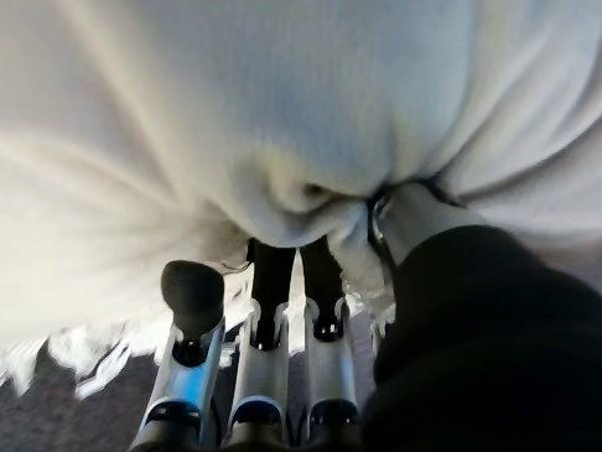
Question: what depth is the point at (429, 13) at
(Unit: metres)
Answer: Approximately 0.07 metres.

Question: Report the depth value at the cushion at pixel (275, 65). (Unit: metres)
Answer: Approximately 0.07 metres.

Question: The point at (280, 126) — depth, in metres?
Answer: Approximately 0.08 metres.

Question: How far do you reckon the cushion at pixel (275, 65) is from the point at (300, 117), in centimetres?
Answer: Approximately 1 centimetre.

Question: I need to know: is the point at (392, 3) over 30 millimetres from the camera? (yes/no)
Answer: Yes.

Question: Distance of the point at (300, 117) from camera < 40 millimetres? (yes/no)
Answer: No.

